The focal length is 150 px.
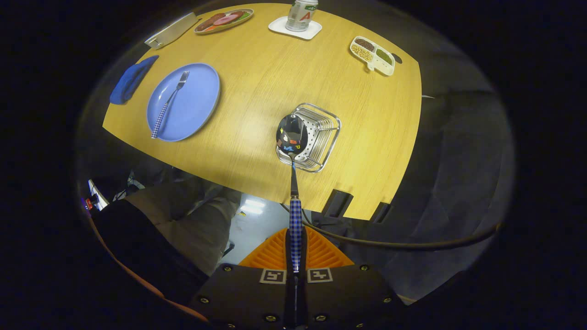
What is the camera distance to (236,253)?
1.199 meters

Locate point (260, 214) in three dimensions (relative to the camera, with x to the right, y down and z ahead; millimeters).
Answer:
(-305, 411, 1172)

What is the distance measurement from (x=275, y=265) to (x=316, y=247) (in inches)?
1.39

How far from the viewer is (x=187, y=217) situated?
1.209 ft

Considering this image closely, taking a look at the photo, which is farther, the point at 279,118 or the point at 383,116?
the point at 383,116

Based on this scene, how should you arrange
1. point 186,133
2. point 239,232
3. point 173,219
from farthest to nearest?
point 239,232
point 173,219
point 186,133

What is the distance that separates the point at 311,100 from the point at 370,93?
0.168 meters

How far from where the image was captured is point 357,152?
1.117 ft

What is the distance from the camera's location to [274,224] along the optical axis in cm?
120.2

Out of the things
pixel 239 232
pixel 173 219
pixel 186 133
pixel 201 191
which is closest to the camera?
pixel 186 133

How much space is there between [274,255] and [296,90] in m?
0.329

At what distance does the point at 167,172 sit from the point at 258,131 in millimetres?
608

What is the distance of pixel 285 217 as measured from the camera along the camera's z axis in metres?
1.197

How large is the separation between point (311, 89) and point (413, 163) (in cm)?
81.0

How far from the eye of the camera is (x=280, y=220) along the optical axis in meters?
1.199

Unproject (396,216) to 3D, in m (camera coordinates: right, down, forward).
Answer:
(0.596, 0.314, 0.722)

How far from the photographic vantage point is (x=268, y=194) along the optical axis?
0.328m

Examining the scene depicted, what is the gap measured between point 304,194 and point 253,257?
26.9 centimetres

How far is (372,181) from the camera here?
1.212 feet

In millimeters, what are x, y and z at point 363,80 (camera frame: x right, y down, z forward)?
(173, -269, 295)

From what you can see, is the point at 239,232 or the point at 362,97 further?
the point at 239,232

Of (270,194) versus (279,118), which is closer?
(279,118)

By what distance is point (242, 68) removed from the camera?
24.3cm
